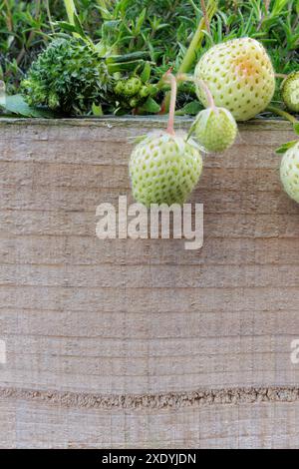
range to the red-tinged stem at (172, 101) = 34.1 cm
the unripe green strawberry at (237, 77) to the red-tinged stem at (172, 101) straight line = 2.5 cm
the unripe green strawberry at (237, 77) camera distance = 34.7 cm
